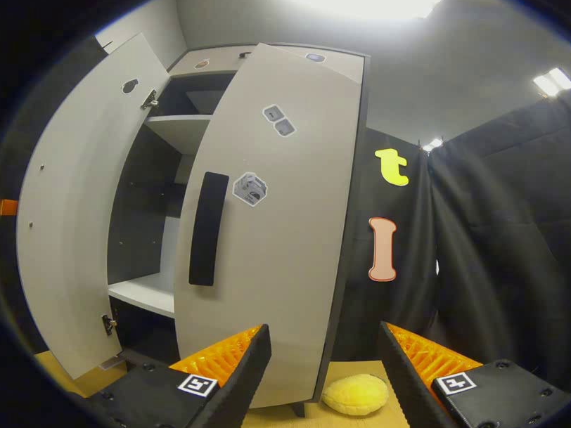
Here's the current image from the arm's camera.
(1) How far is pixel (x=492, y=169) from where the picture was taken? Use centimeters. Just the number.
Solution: 64.7
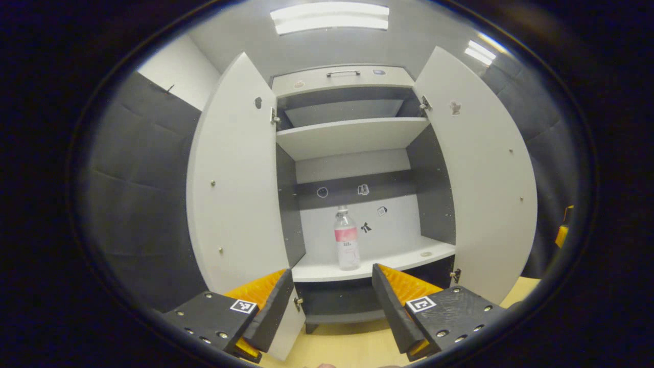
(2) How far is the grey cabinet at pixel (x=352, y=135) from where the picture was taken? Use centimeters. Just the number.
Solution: 53.2
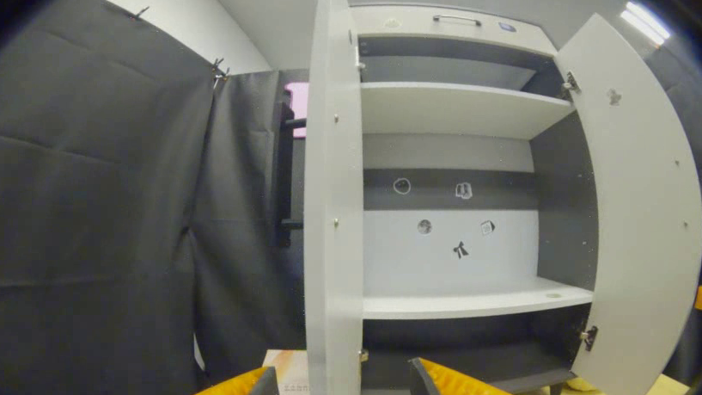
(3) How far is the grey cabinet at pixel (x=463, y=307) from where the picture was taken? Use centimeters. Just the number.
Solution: 42.9
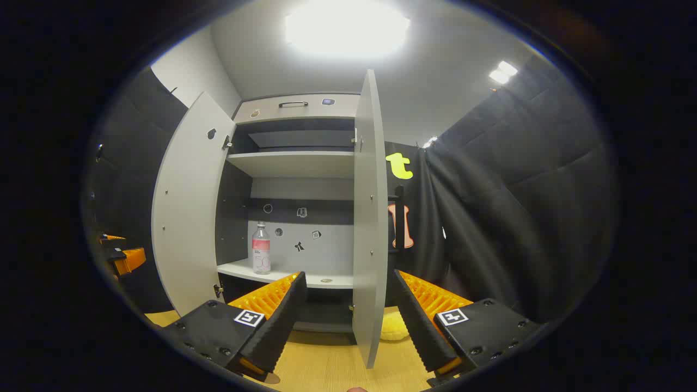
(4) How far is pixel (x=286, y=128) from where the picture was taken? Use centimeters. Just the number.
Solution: 70.5
